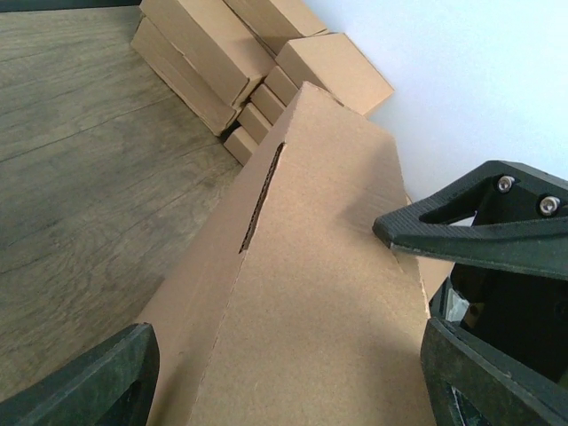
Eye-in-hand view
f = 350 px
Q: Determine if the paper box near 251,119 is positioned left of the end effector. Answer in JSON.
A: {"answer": true}
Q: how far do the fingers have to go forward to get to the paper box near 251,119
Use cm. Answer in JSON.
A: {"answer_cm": 43.7}
